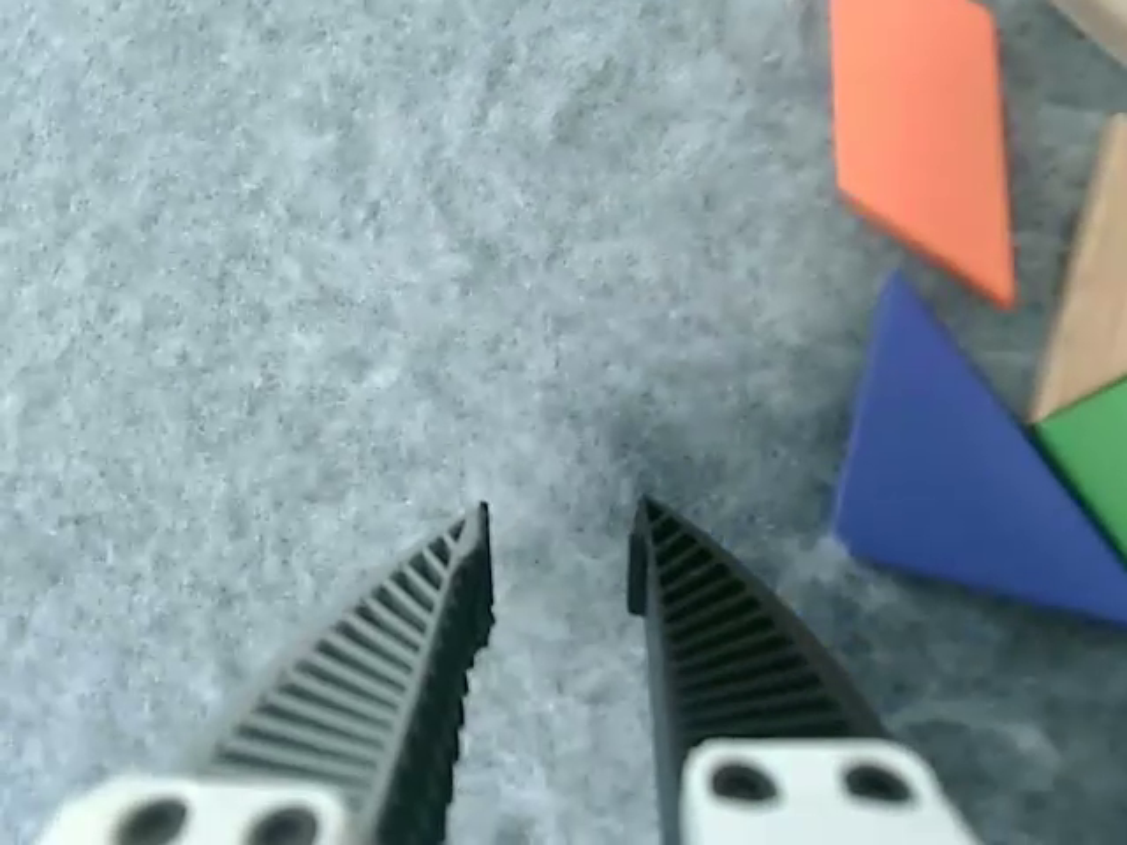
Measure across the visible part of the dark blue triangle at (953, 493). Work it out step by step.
True size ≈ 3.0 cm
Endpoints: (869, 560), (1028, 435)
Apparent size = √((1028 − 869)² + (560 − 435)²) = 202 px
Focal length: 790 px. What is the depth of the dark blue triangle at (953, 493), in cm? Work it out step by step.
Distance = focal length × true size ÷ apparent size = 790 × 3.0 ÷ 202 = 11.7 cm
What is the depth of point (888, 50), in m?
0.133
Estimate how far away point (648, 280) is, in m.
0.151
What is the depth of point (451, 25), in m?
0.174
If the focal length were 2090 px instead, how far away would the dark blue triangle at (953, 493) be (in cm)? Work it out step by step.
Distance = focal length × true size ÷ apparent size = 2090 × 3.0 ÷ 202 = 31.0 cm
